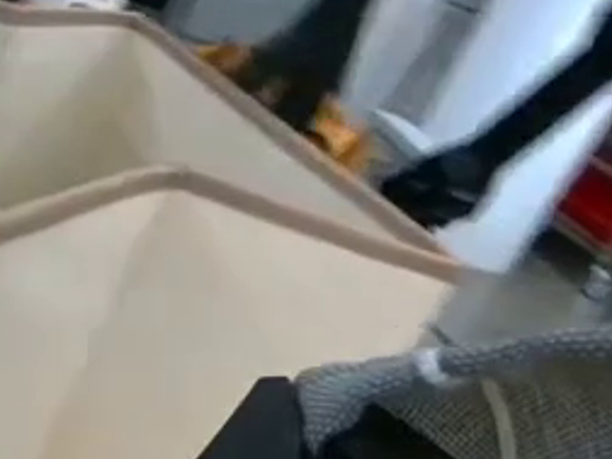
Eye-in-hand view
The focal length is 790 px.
Q1. When you look at this photo, can you tell me which of the two, pixel (309, 431) or pixel (200, 341), is positioned farther away from the camera that took it?
A1. pixel (200, 341)

Q2. What's the depth to pixel (178, 234)?
A2. approximately 303 millimetres

Q3. what depth is pixel (263, 389) at
A3. approximately 94 millimetres

Q4. Distance of pixel (309, 431) relative to pixel (263, 389)?
A4. approximately 11 millimetres

Q5. What's the depth to pixel (214, 248)?
A5. approximately 311 millimetres

Q6. Now find how far pixel (183, 275) is from pixel (59, 377).
A6. approximately 64 millimetres

